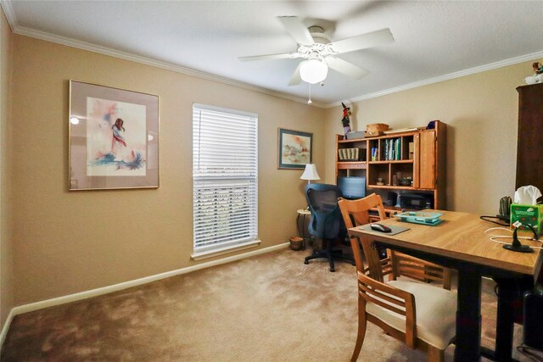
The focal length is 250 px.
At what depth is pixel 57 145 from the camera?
2.15 meters

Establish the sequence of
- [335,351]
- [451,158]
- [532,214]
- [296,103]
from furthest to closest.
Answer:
[296,103]
[451,158]
[335,351]
[532,214]

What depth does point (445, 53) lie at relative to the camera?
243cm

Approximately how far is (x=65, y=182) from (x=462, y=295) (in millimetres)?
2931

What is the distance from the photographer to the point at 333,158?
4.24 metres

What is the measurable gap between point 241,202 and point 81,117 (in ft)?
6.37

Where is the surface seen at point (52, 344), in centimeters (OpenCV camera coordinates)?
(-149, 111, 167)

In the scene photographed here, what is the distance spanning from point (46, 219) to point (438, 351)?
2.89 metres

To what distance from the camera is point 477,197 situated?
2.82 m

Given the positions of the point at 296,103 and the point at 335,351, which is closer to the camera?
the point at 335,351

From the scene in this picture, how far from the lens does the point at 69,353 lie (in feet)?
5.20

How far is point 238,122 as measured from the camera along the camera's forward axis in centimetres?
331

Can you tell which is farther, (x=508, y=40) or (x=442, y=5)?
(x=508, y=40)

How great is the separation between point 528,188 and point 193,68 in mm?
3039

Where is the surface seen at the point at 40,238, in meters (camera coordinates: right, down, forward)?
(-1.97, 0.49, 2.09)

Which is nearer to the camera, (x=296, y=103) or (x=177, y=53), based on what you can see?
(x=177, y=53)

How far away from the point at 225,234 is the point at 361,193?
200cm

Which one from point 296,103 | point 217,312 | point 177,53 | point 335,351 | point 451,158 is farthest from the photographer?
point 296,103

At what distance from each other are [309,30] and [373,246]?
1650 mm

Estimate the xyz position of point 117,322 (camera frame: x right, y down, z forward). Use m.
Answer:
(-1.19, 1.10, 1.91)

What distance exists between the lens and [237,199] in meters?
3.34

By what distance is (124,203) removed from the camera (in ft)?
8.11

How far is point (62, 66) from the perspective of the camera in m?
2.15
